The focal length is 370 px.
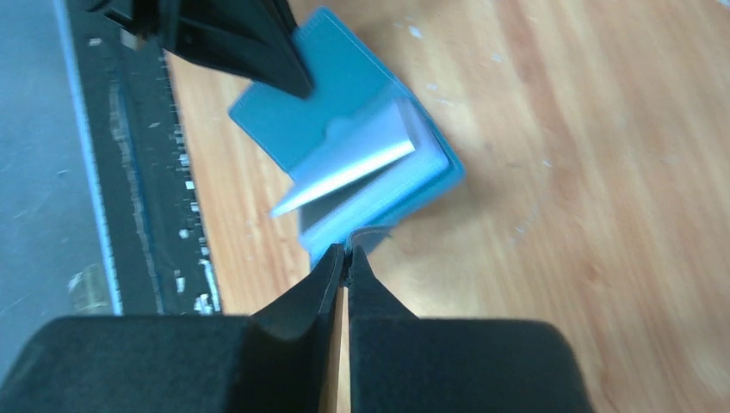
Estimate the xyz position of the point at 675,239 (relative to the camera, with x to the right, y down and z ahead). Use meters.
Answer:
(0.155, 0.017, 0.182)

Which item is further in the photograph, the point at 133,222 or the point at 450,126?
the point at 133,222

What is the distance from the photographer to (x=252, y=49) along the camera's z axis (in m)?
0.209

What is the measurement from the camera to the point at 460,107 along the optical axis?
0.224m

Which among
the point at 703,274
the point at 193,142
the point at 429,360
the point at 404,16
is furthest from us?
the point at 193,142

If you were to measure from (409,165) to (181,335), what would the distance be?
0.525 feet

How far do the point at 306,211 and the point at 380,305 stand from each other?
13.7 cm

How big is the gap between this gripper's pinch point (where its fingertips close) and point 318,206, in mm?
68

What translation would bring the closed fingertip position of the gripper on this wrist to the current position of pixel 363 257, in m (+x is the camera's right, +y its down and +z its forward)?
(0.007, -0.001, -0.023)

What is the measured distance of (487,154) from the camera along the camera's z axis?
21.8 cm

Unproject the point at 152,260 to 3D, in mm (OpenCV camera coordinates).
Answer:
(-187, 50, 329)

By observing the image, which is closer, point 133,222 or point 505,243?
point 505,243

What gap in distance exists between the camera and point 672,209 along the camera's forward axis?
0.598ft

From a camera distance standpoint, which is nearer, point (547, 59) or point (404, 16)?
point (547, 59)

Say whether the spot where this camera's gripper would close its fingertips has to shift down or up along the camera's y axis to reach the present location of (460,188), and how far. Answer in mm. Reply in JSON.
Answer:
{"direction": "up", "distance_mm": 29}

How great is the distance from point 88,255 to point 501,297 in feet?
1.267

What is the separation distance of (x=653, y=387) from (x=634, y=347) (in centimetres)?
2.1

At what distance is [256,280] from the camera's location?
286mm

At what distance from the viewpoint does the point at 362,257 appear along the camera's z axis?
0.126 meters

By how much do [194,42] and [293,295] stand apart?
17.4 cm

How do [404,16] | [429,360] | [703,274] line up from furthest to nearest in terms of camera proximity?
[404,16]
[703,274]
[429,360]

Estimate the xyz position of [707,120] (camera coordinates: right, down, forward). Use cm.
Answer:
(16.6, -4.1, 17.7)

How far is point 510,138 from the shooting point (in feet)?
0.698

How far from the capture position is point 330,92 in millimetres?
231

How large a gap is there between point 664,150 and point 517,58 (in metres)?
0.088

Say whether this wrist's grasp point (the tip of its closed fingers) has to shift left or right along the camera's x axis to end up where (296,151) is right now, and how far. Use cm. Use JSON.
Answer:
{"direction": "left", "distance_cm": 3.9}

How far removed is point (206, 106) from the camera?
30.8 centimetres
